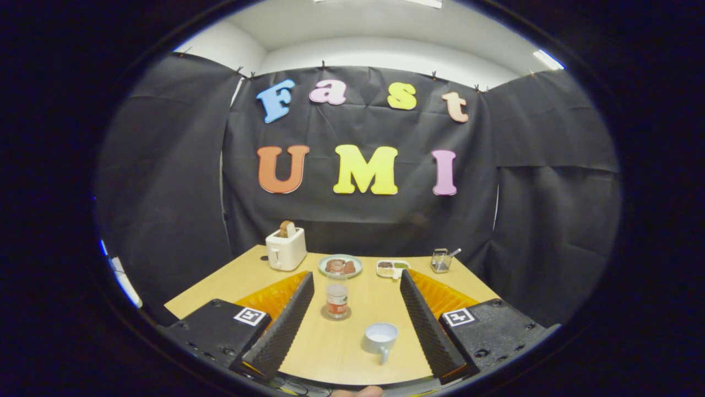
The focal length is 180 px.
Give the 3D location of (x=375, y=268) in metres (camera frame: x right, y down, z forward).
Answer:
(0.082, 0.326, 0.765)

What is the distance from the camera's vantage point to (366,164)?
95.9cm

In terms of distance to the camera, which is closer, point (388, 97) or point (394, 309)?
point (394, 309)

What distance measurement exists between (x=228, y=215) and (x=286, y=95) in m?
0.97

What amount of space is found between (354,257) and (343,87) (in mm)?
1140

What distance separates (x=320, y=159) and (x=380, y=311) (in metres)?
0.87

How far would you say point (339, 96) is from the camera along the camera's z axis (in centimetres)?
91.0

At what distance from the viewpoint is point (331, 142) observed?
0.94 metres

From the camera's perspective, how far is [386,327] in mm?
325

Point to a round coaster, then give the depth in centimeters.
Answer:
(349, 313), 45.3 centimeters

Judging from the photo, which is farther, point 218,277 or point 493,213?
point 493,213

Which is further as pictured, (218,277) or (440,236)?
(440,236)

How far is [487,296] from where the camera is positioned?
0.46 metres

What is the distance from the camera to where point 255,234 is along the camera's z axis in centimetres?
99.5

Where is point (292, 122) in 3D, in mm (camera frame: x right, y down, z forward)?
(-385, -571, 924)

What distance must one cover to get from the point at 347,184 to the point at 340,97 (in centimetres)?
62.9

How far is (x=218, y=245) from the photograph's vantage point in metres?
0.86

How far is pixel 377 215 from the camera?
3.195ft
